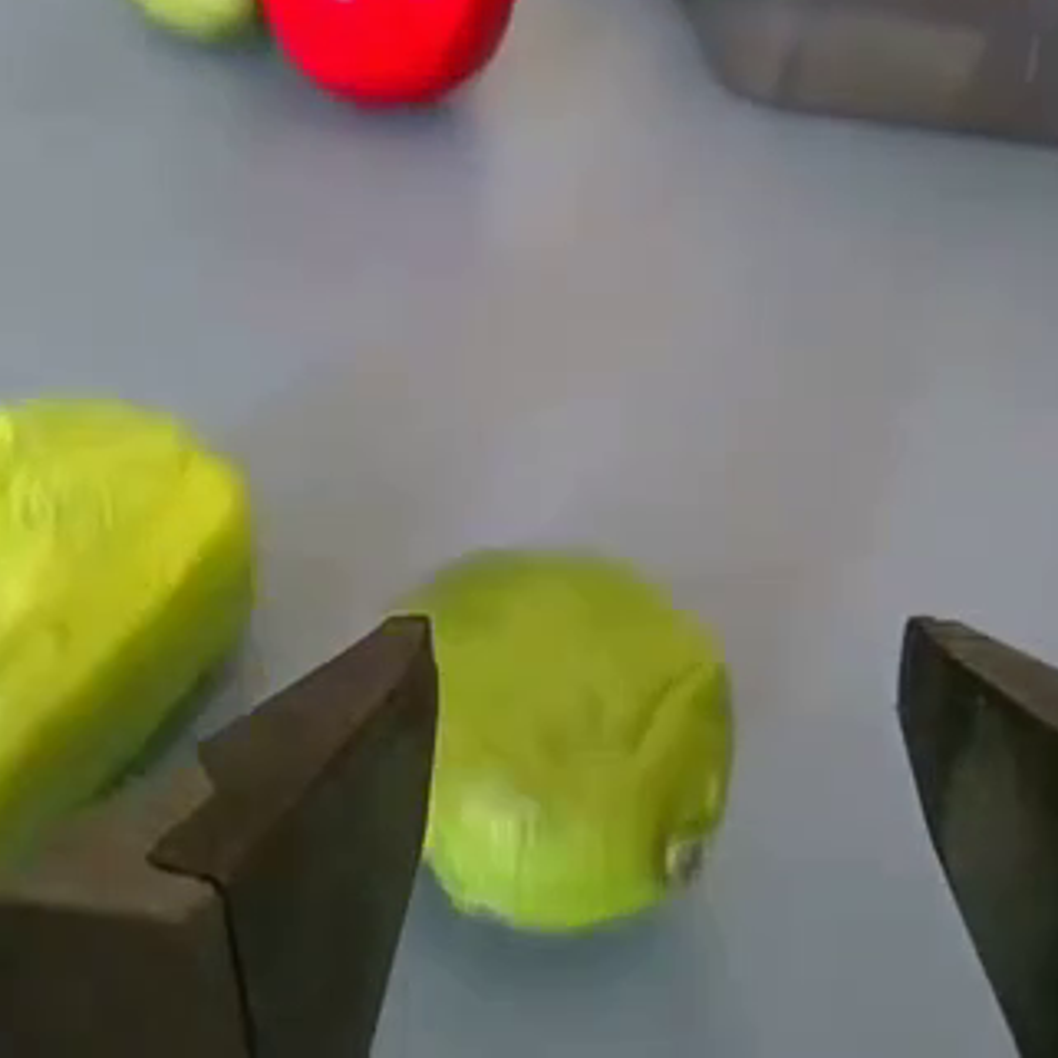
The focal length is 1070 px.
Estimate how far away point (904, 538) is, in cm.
21.6
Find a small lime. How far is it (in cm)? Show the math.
Position in the image: (568, 736)
Opposite edges: (556, 553), (590, 927)
Size in the image = sqrt((590 - 556)^2 + (927 - 553)^2) = 376 px
Actual size ≈ 4.8 cm
Distance = focal length * actual size / size in the image = 1070 * 4.8 / 376 = 13.7 cm
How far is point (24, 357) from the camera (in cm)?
20.7
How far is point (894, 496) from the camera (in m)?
0.226
